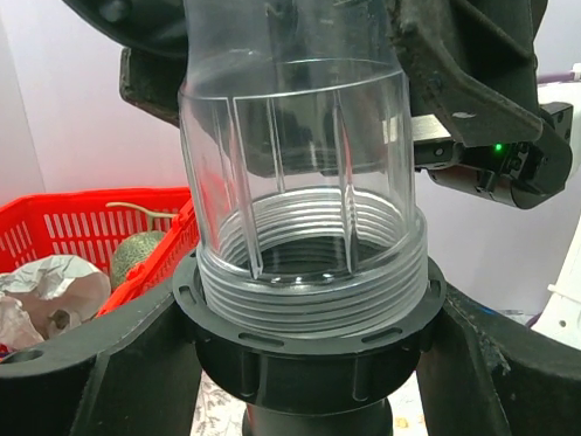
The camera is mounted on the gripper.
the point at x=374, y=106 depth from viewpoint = 8.4 centimetres.
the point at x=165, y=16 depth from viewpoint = 9.0 centimetres.
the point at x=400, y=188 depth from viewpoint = 9.3 centimetres.
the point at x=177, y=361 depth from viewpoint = 11.1 centimetres.
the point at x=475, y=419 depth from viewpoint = 8.2 centimetres.
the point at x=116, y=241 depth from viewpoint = 79.7 centimetres.
